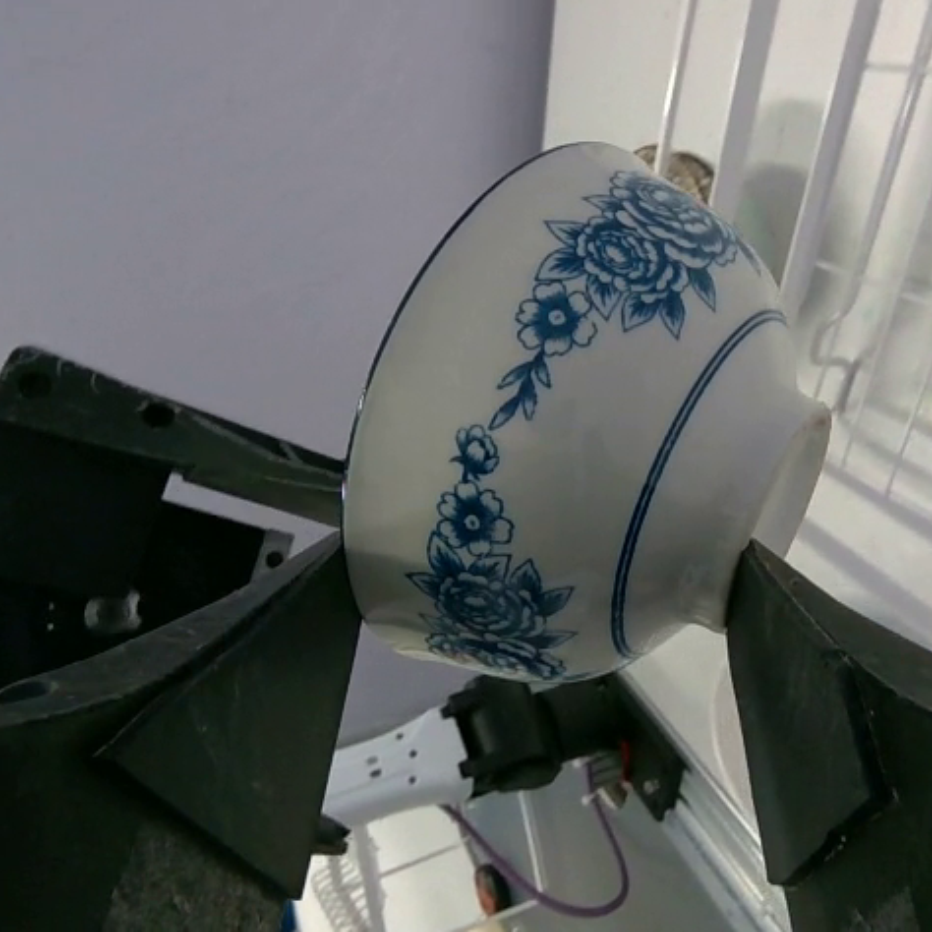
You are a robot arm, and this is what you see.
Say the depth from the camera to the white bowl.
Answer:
approximately 11.5 cm
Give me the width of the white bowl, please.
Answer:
approximately 6.7 cm
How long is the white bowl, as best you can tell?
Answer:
approximately 9.4 cm
